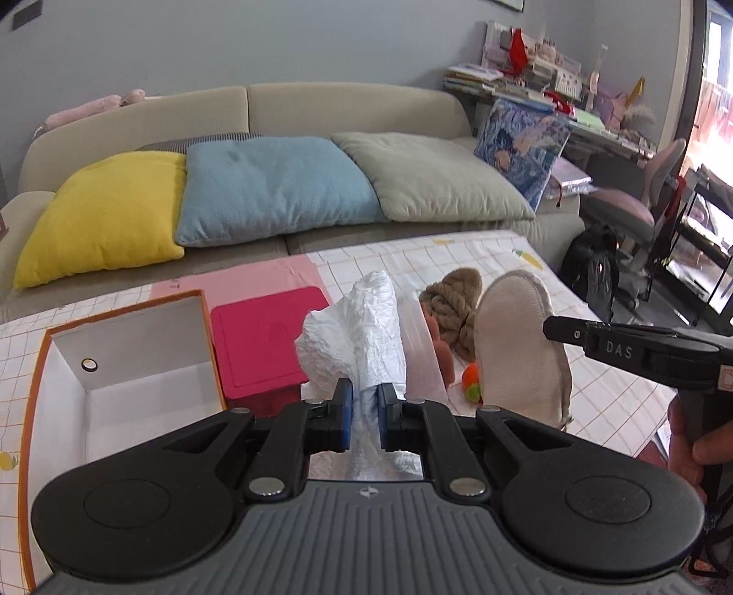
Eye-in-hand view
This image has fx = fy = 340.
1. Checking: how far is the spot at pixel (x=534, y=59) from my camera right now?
123.3 cm
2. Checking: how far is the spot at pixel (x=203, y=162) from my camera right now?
65.5 cm
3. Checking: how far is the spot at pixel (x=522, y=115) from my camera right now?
88.4 cm
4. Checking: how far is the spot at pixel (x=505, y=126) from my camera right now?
92.4 cm
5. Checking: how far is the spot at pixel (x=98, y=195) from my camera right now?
52.3 cm
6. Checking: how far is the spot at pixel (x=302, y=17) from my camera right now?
99.8 cm
